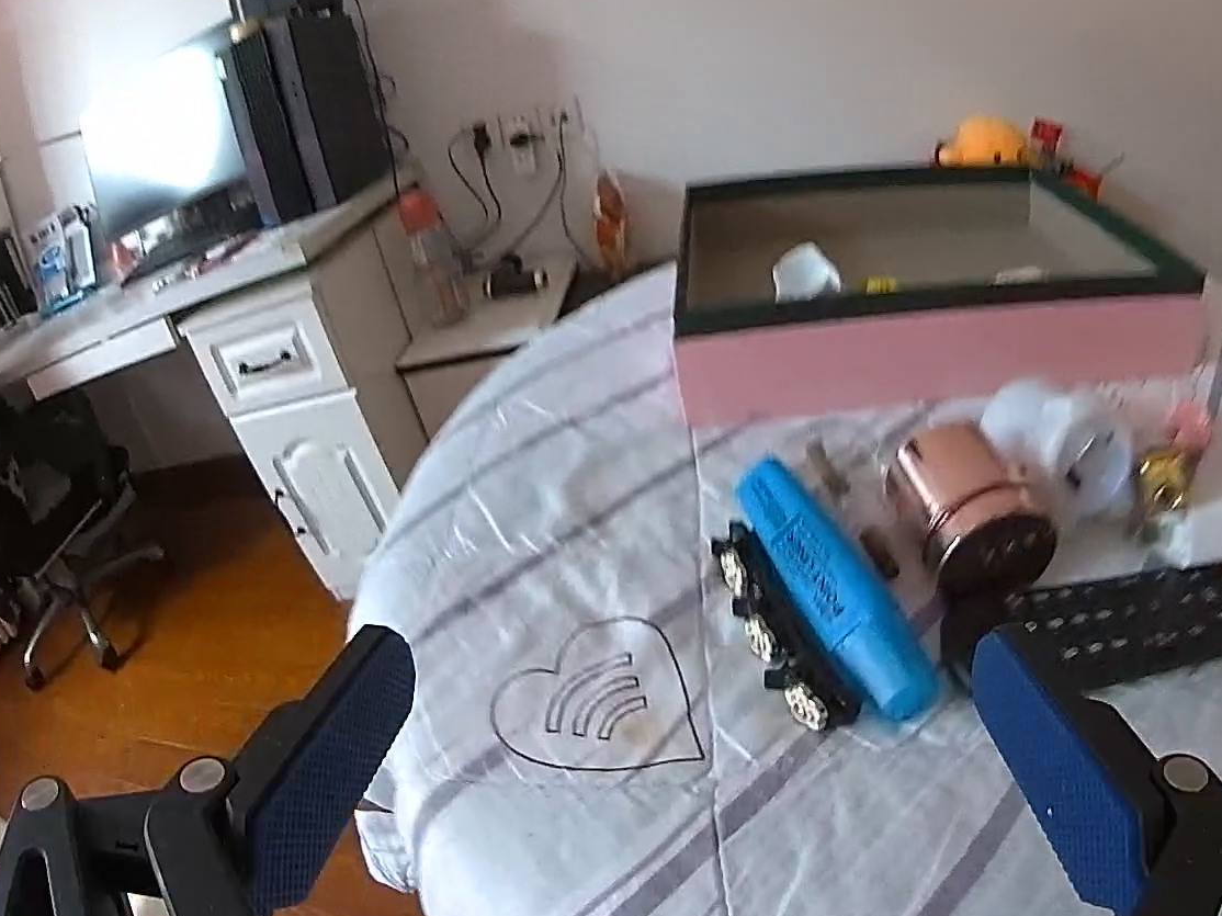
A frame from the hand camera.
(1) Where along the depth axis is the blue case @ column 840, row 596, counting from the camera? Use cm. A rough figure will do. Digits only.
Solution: 20
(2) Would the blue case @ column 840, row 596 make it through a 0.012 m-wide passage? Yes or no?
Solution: No.
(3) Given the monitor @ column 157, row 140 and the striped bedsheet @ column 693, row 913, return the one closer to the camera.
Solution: striped bedsheet
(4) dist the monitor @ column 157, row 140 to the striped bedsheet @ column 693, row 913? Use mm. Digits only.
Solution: 1684
